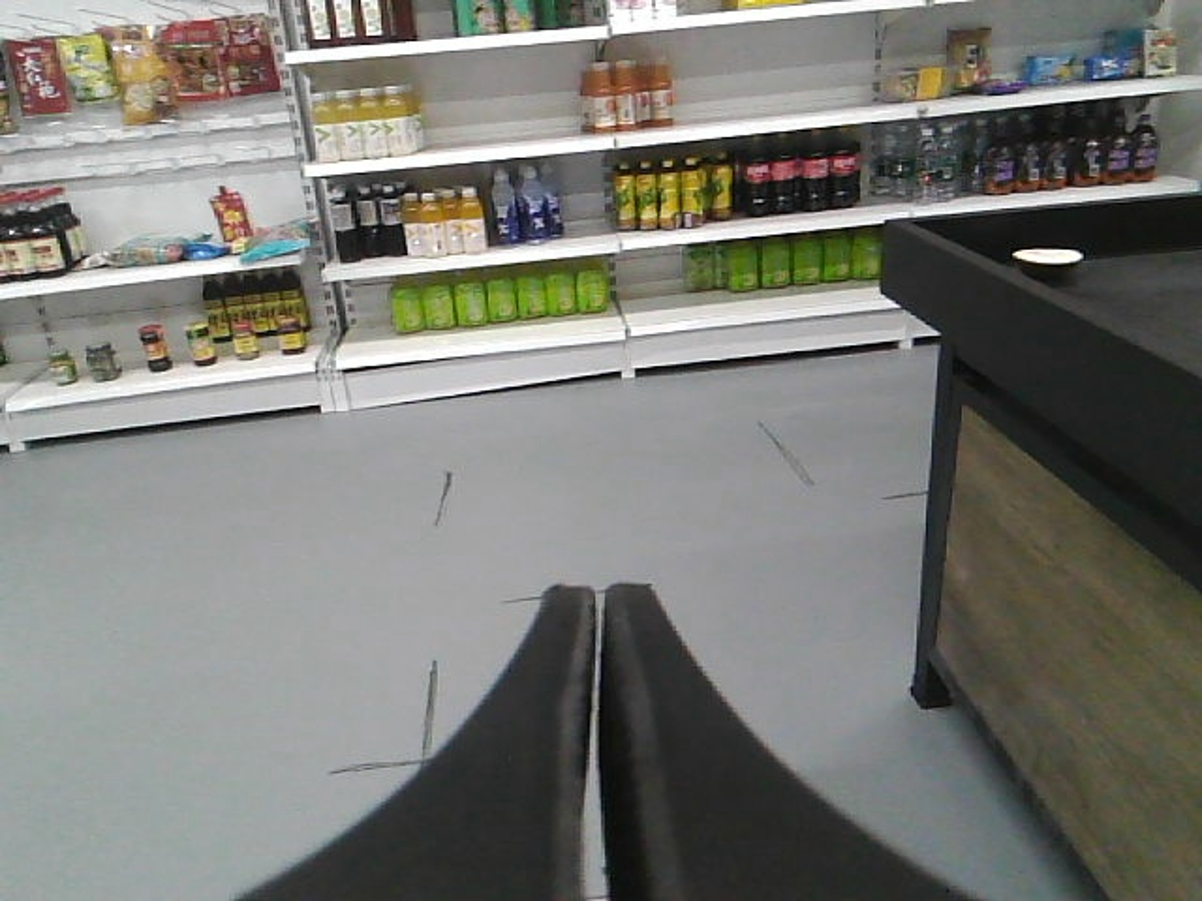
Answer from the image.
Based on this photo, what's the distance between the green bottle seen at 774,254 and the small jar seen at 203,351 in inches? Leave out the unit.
73.0
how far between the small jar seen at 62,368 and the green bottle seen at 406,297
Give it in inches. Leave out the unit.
41.5
